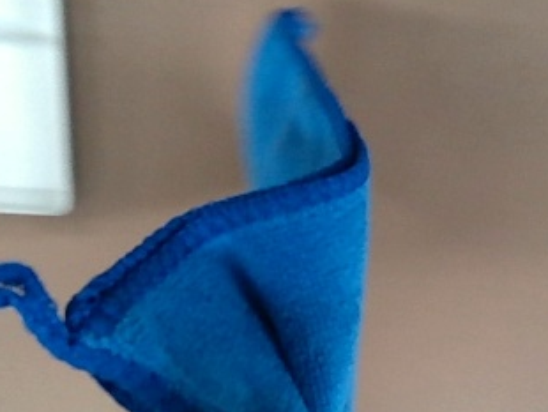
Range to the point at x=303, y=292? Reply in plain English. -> I'd estimate 6.3 in.
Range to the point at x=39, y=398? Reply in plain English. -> I'd estimate 20.2 in.
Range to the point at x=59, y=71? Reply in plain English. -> I'd estimate 15.6 in.
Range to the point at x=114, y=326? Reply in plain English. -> I'd estimate 5.2 in.
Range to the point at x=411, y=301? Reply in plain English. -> I'd estimate 19.7 in.
